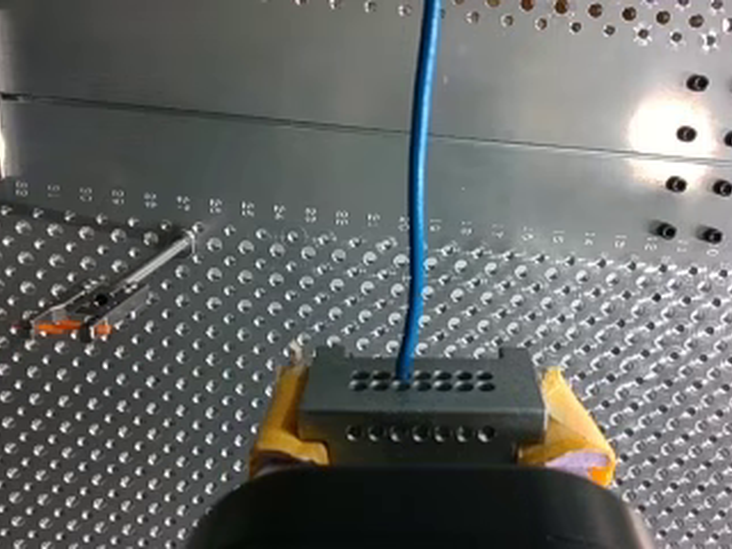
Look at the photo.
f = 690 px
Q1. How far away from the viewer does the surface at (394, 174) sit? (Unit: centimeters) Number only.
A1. 43.1

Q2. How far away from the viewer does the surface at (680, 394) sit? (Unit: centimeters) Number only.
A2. 46.2

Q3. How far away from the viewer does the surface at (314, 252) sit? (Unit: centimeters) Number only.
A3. 44.8

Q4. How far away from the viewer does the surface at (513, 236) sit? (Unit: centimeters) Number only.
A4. 43.7

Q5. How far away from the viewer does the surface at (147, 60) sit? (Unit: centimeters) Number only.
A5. 42.1

